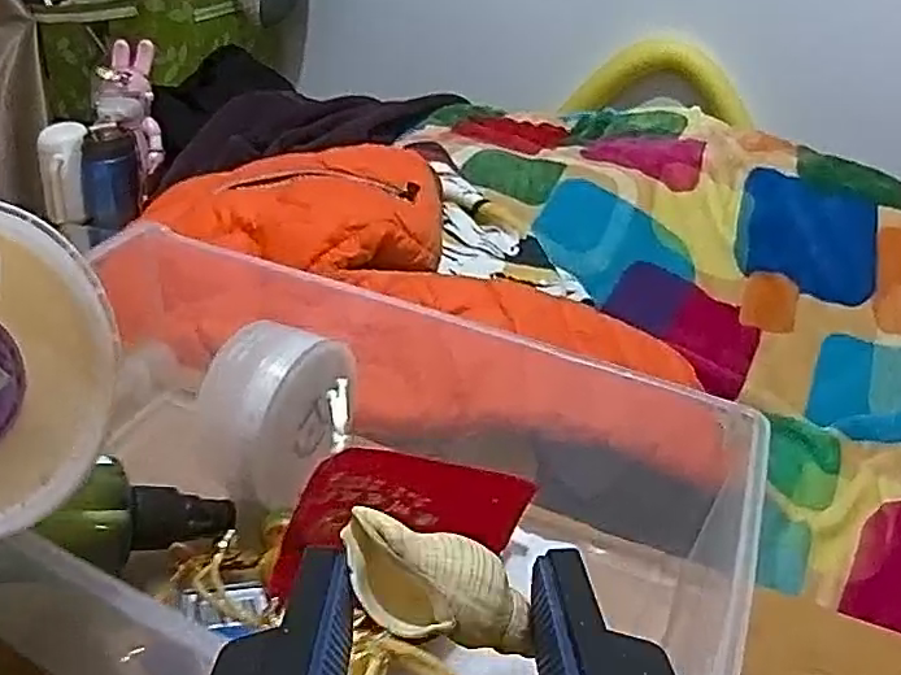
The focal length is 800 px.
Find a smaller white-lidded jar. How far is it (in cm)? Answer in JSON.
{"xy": [270, 405], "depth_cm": 25.5}
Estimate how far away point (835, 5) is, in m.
1.32
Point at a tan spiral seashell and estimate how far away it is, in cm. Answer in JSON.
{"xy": [432, 584], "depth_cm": 12.2}
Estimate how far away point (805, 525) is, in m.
0.52
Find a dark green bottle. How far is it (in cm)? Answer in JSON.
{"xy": [136, 514], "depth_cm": 25.2}
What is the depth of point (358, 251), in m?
0.45
